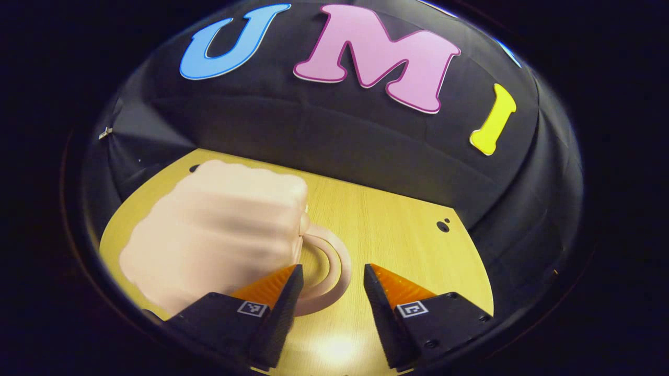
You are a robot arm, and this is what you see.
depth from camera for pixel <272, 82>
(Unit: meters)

0.30 meters

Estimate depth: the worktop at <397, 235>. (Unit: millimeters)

402 millimeters

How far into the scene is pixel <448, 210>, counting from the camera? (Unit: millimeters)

524 millimeters

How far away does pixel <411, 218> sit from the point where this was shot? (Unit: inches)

18 inches

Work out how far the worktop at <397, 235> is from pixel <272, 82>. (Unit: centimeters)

54 centimeters

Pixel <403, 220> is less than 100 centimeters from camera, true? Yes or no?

Yes

